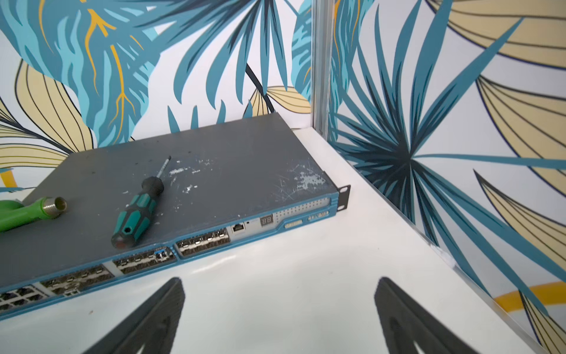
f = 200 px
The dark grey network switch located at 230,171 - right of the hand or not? no
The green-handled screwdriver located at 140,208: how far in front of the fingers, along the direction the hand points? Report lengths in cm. 12.3 centimeters
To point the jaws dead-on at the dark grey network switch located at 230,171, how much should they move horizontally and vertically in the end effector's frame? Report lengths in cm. left: 7.8 centimeters, down: 4.8 centimeters
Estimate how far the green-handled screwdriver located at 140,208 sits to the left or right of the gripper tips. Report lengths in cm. left: 15.9 centimeters
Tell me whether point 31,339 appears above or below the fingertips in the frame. below
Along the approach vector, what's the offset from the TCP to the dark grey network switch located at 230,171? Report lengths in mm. 218 millimeters
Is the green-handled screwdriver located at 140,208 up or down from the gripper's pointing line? down
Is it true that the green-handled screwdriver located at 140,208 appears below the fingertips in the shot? no
